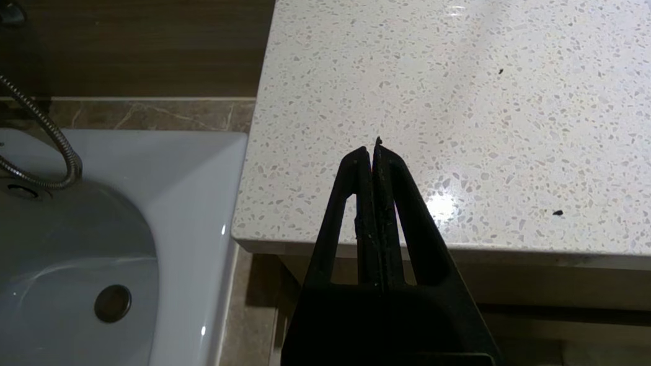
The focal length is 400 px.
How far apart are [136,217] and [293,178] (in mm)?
428

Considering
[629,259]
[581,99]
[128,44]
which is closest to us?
[629,259]

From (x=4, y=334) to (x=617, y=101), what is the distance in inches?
34.47

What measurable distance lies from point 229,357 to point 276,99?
317 mm

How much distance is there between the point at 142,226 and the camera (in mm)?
637

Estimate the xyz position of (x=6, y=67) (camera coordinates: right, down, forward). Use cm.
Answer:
(-48.4, -17.6, 61.8)

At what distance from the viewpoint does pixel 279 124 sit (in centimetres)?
30.5

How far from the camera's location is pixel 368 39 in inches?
13.08

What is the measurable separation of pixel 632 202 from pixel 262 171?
0.247 m

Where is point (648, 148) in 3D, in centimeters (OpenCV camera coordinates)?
(22.1, -2.3, 26.5)

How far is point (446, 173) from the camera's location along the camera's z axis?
0.275 metres

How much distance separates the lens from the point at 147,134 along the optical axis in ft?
1.975

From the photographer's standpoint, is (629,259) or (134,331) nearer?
(629,259)

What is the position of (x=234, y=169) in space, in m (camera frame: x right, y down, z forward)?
(-0.125, -0.018, 0.557)

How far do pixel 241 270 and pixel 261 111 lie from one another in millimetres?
266

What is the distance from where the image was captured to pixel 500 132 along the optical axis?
0.283 metres

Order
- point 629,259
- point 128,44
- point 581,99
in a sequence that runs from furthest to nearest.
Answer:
1. point 128,44
2. point 581,99
3. point 629,259

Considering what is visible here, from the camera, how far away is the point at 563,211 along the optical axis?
254 millimetres

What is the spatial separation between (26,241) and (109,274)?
146mm

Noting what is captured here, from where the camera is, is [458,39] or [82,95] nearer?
[458,39]

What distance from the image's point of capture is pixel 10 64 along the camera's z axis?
612 millimetres

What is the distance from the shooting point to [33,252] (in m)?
0.692

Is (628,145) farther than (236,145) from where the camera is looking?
No
